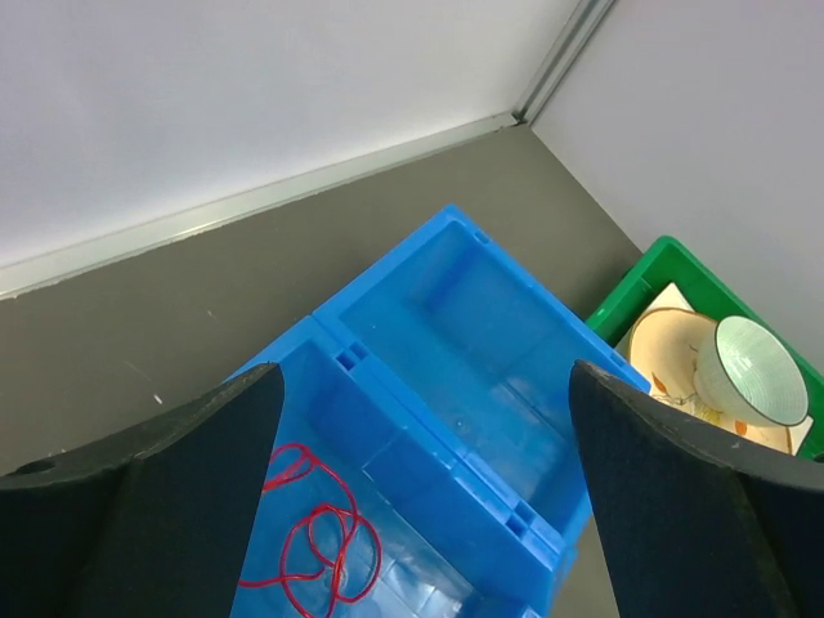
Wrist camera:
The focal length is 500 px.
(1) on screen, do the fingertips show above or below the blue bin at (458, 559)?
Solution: The fingertips appear above the blue bin at (458, 559) in the camera image.
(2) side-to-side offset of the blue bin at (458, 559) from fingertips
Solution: 1.1 in right, approximately.
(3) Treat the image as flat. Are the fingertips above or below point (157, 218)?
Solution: In the image, the fingertips are below point (157, 218).
